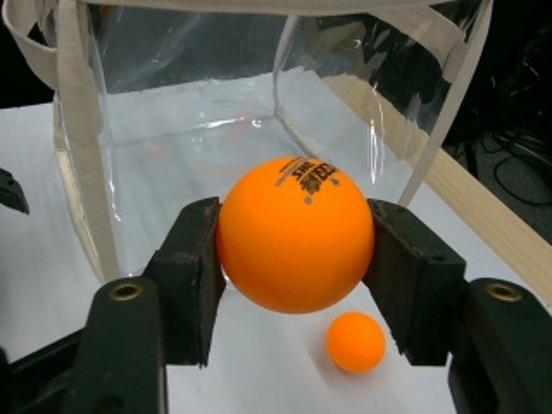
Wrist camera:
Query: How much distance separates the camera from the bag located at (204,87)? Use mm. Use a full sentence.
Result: The bag located at (204,87) is at a depth of 463 mm.
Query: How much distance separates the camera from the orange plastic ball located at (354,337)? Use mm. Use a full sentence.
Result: The orange plastic ball located at (354,337) is at a depth of 248 mm.
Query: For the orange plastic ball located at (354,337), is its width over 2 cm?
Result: yes
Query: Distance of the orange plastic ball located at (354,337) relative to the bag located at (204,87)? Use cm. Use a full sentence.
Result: The straight-line distance between the bag located at (204,87) and the orange plastic ball located at (354,337) is 34.4 cm.
